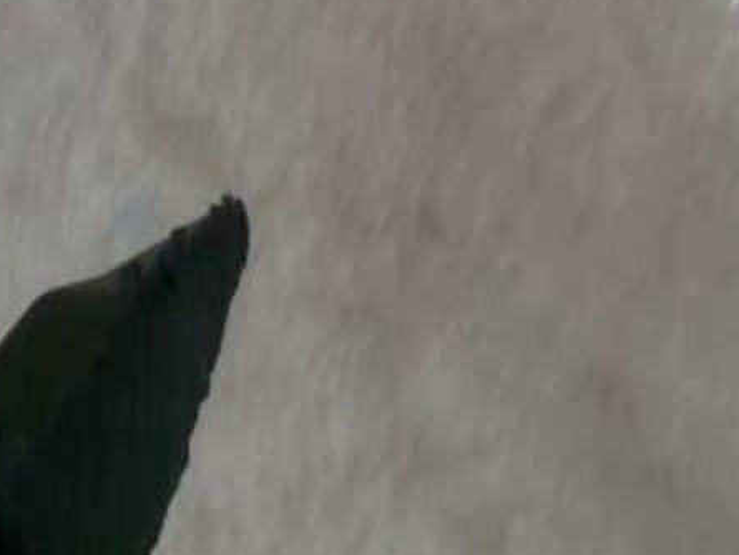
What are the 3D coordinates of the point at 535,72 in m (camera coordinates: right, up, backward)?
(0.077, 0.071, -0.361)

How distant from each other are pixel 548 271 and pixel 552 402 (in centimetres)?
4.5

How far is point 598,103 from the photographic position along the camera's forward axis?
13.61 inches

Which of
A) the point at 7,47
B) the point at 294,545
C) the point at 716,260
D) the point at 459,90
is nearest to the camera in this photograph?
the point at 716,260

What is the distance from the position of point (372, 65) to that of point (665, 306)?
0.562 ft

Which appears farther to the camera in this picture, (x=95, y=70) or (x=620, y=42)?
(x=95, y=70)

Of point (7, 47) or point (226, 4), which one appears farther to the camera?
point (7, 47)

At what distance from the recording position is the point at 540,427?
0.37 m

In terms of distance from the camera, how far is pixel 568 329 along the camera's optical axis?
359 mm

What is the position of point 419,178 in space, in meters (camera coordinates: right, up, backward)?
(0.026, 0.037, -0.399)

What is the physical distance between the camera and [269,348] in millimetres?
455

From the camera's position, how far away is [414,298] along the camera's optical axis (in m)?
0.40

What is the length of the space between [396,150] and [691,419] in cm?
17.2

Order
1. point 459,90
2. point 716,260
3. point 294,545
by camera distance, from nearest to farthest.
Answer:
point 716,260, point 459,90, point 294,545

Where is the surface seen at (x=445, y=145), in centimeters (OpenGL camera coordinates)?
(3.8, 4.8, -39.0)

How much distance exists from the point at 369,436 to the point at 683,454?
0.16 meters

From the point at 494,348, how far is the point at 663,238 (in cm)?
9.1

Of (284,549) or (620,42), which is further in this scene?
(284,549)

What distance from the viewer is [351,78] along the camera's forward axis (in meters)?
0.42

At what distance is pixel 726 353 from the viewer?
1.050ft

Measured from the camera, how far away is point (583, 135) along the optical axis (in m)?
0.35

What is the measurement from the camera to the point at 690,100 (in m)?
0.32

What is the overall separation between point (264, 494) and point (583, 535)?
0.18 meters
